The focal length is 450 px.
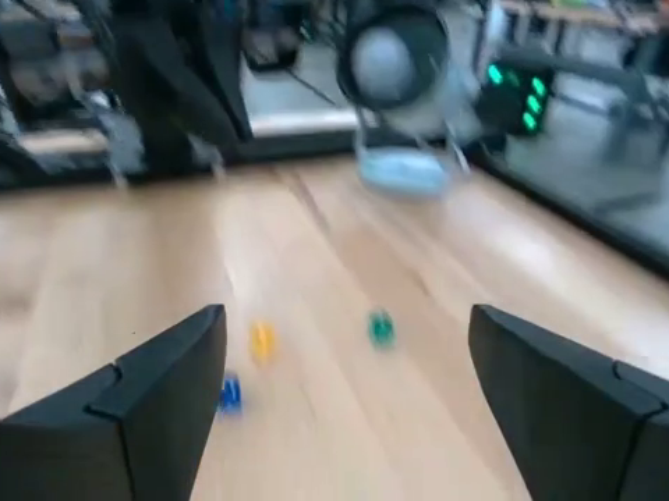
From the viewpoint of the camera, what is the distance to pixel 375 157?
0.54 metres

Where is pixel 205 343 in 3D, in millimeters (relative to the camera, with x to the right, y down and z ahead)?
(-25, 18, 85)

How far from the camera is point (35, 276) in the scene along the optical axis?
0.34m

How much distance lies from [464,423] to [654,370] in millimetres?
137

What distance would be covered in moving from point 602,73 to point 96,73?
3207 millimetres

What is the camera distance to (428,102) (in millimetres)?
412

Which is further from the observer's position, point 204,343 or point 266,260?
point 266,260

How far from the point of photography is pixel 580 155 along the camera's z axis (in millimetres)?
2974

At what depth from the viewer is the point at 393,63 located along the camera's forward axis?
425 millimetres

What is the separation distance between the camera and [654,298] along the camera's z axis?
1.174 feet

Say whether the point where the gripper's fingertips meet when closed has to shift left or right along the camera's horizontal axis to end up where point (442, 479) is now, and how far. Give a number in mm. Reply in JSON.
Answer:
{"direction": "right", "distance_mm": 47}

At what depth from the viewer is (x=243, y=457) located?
226 millimetres

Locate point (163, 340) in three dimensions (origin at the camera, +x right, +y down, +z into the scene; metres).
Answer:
(-0.031, 0.016, 0.081)

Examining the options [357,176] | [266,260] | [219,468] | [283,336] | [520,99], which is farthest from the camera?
[520,99]

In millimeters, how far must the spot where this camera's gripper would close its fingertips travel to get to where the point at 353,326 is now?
207

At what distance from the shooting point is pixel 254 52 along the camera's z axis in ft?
0.97

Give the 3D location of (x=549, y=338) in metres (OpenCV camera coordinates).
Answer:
(0.041, 0.017, 0.088)

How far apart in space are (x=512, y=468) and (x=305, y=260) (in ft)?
0.70

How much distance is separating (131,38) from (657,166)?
3368 millimetres

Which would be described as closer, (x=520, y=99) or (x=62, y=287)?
(x=62, y=287)

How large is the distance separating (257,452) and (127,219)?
11.25 inches

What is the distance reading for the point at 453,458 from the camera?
0.23m

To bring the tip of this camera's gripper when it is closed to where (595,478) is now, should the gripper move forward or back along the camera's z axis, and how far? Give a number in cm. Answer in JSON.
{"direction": "back", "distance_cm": 4.0}

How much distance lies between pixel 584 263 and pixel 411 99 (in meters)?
0.21

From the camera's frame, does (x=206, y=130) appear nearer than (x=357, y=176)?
Yes

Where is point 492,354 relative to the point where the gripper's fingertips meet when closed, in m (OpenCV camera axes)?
(0.028, 0.004, -0.012)

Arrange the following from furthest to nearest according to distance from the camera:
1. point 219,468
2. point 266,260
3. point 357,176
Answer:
point 357,176 > point 266,260 > point 219,468
